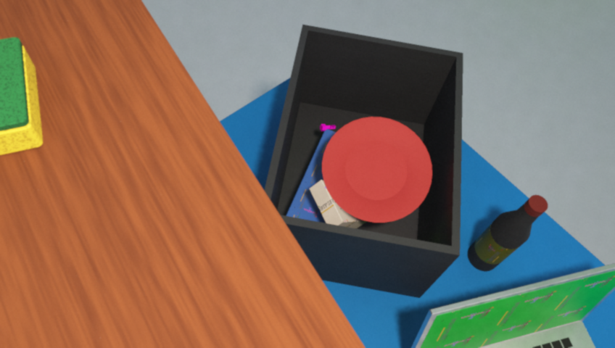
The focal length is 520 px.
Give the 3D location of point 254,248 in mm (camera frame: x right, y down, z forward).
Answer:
(-32, 45, 319)

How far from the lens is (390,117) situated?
1.140 metres

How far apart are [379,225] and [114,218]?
0.746m

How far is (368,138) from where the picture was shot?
91.1cm

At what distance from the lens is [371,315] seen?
932 mm

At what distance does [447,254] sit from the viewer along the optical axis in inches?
30.15

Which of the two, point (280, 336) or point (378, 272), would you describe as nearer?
point (280, 336)

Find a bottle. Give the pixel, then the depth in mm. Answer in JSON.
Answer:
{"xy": [505, 234], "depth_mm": 866}

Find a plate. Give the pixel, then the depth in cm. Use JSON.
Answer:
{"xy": [376, 170], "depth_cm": 89.7}

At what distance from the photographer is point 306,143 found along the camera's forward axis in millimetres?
1095

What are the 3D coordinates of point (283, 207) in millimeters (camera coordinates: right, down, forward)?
(-46, 66, 1018)

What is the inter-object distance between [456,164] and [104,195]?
0.630 metres

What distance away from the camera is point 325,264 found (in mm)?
886

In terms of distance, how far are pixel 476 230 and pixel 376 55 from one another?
394mm

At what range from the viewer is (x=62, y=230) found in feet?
1.031

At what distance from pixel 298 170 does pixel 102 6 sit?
0.682 m

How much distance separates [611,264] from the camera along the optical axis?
777mm

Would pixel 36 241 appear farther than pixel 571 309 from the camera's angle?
No
